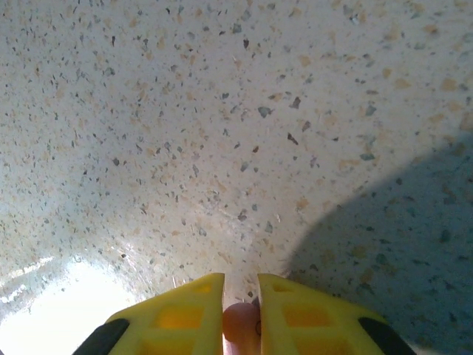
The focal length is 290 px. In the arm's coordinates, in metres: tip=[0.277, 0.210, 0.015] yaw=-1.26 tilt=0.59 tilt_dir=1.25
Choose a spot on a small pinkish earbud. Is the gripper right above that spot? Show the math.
Small pinkish earbud: at (240, 327)
Going straight down, the gripper lands at: (250, 279)
Offset right in the picture ≈ 0.002 m
Offset up in the picture ≈ -0.011 m
Picture right, in the arm's axes = (cos(yaw), sin(yaw)) = (cos(-1.26), sin(-1.26)) = (0.306, -0.952)
Picture up, in the arm's axes = (-sin(yaw), cos(yaw)) = (0.952, 0.306)
Move = offset right × picture right + offset up × picture up = 0.002 × (0.306, -0.952) + (-0.011) × (0.952, 0.306) = (-0.010, -0.005) m
Target = tip + move = (0.277, 0.210) + (-0.010, -0.005) = (0.267, 0.205) m
Length of the move = √((-0.010)² + (-0.005)²) = 0.011 m
Lined up (within 0.02 m)? 0.011 < 0.02, so yes
